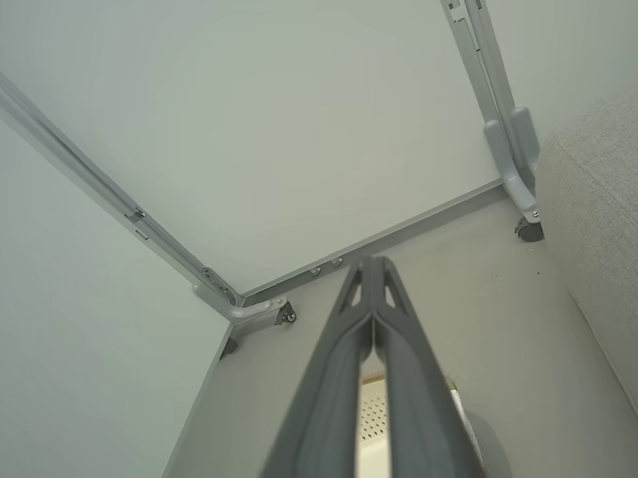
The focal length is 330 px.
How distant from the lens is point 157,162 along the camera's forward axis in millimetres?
929

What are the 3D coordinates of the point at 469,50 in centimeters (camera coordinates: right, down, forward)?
(32.3, -40.8, 66.0)

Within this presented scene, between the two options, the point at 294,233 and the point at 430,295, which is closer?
the point at 430,295

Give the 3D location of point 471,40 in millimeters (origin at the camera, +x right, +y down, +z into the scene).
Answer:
(322, -424, 647)

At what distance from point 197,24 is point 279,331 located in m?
0.826

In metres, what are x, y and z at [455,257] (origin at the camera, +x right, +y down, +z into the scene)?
(0.351, 0.049, 0.803)

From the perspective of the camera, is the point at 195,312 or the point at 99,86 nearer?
the point at 99,86

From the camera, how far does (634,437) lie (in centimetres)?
36.7

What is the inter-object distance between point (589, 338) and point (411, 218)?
0.523 metres

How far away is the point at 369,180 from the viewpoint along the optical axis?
869mm

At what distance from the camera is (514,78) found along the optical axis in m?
0.667

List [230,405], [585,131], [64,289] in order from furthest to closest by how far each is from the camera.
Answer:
1. [230,405]
2. [64,289]
3. [585,131]

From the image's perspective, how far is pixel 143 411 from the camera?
2.532 ft

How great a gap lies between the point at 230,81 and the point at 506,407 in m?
0.865

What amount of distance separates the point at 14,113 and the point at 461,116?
1050 millimetres

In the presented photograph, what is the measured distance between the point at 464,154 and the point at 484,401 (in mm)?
568

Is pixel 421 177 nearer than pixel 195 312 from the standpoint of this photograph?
Yes

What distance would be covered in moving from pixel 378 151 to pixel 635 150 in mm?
581

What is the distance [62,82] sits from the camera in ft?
2.723

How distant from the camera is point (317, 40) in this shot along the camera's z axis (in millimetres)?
698

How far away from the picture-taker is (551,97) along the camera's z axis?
67.1cm

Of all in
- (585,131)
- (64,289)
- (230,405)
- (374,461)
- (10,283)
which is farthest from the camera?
(230,405)

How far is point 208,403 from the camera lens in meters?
0.994
